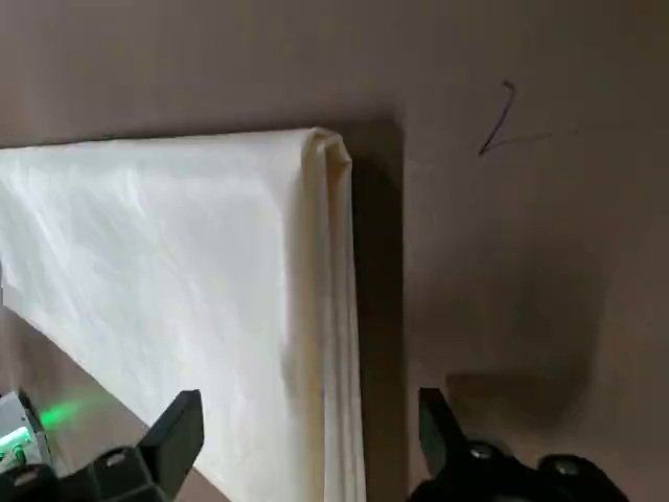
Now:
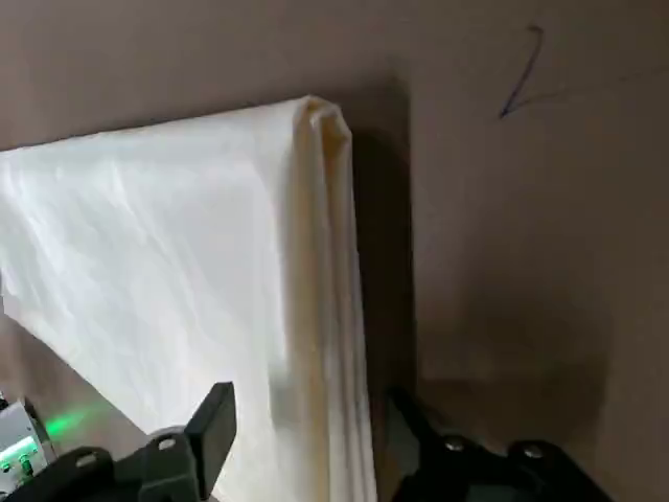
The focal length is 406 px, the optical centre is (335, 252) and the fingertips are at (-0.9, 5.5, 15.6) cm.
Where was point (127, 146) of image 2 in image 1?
[142, 155]
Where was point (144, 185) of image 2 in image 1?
[157, 192]
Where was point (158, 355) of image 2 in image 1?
[163, 349]
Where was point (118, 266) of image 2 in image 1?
[127, 264]
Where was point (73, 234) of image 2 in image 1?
[82, 233]
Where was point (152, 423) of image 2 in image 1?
[150, 413]
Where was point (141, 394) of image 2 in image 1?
[142, 385]
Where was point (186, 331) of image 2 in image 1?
[192, 327]
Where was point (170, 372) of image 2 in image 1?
[173, 365]
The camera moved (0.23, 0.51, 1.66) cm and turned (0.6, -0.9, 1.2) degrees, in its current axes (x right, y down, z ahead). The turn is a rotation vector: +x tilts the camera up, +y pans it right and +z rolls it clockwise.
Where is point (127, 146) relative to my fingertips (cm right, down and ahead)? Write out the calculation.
Same point in image 1: (142, 155)
Lens distortion: small
Without the rotation = (142, 155) rotated by (-0.6, 0.9, -1.2) degrees = (148, 164)
Parallax in x = 148 − 127 = 21 px
Pixels from centre = 148 − 335 = -187 px
Depth = (focal length × move right − pixels from centre × move ahead) ÷ parallax = (406 × 0.23 − (-187) × 1.66) ÷ 21 = (93.38 − (-310.42)) ÷ 21 = 403.8 ÷ 21 = 19.2 cm
Right of the camera ≈ -10.0 cm
Down from the camera ≈ -5.1 cm
Offset = (right, down, depth) − fingertips = (-10.0, -5.1, 19.2) − (-0.9, 5.5, 15.6) = (-9.1, -10.6, 3.6) cm
Would the fingertips close on that exact spot? no
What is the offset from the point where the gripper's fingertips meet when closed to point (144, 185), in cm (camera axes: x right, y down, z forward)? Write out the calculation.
Same point in image 1: (157, 192)
Lens distortion: small
Without the rotation = (157, 192) rotated by (-0.6, 0.9, -1.2) degrees = (164, 200)
Parallax in x = 164 − 144 = 20 px
Pixels from centre = 164 − 335 = -171 px
Depth = (focal length × move right − pixels from centre × move ahead) ÷ parallax = (406 × 0.23 − (-171) × 1.66) ÷ 20 = (93.38 − (-283.86)) ÷ 20 = 377.24 ÷ 20 = 18.9 cm
Right of the camera = (x − centre x) × depth ÷ focal length = (144 − 335) × 18.9 ÷ 406 = -8.9 cm
Down from the camera = (y − centre y) × depth ÷ focal length = (185 − 252) × 18.9 ÷ 406 = -3.1 cm
Offset = (right, down, depth) − fingertips = (-8.9, -3.1, 18.9) − (-0.9, 5.5, 15.6) = (-8.0, -8.6, 3.3) cm
Would the fingertips close on that exact spot? no
